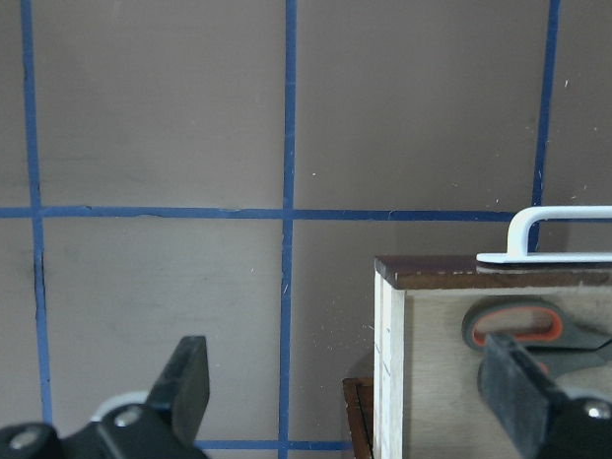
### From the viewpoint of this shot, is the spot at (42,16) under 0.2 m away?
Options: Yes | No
No

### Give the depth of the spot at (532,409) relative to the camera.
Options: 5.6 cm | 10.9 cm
10.9 cm

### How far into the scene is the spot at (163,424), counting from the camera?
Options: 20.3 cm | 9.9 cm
9.9 cm

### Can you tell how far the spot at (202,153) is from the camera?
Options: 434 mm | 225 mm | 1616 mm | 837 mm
434 mm

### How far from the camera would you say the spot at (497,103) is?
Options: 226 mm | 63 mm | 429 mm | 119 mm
429 mm

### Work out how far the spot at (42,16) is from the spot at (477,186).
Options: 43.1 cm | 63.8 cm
43.1 cm

